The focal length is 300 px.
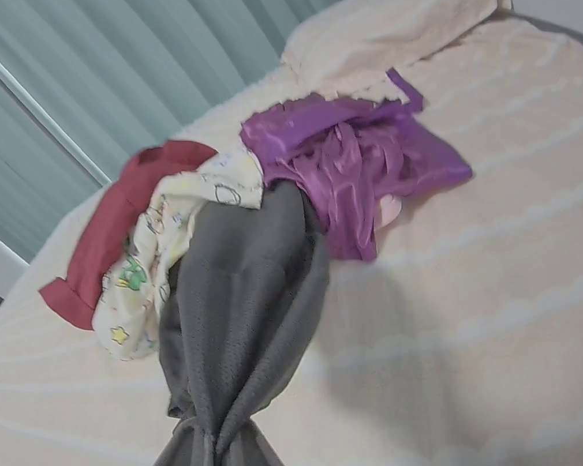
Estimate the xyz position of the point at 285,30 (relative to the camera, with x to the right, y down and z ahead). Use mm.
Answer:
(17, -919, 1253)

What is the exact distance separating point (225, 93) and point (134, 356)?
4.649ft

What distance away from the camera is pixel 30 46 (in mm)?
1064

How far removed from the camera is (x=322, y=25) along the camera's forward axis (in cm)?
71.2

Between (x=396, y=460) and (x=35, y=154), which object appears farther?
(x=35, y=154)

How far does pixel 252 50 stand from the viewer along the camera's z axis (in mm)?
1295

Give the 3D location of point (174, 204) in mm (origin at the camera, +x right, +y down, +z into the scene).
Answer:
(-122, -32, 300)

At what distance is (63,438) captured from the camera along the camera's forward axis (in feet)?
0.81

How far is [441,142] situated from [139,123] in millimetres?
1601

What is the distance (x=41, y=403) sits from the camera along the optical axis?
0.31 m

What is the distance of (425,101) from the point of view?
40.6 cm

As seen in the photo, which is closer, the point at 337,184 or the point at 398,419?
the point at 398,419

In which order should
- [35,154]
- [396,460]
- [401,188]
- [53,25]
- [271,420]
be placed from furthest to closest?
[35,154] > [53,25] > [401,188] > [271,420] > [396,460]

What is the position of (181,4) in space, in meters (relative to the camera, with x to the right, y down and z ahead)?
(-0.425, -1.053, 1.114)

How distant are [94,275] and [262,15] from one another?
136.6cm

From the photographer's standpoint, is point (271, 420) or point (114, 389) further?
point (114, 389)

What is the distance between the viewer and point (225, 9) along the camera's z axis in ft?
3.81

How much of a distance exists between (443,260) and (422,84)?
333 millimetres

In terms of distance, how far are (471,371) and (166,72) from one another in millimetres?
1609

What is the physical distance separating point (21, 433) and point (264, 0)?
1.65 m

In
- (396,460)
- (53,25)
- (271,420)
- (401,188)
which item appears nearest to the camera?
(396,460)

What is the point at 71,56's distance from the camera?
116.0 centimetres

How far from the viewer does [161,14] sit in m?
1.13
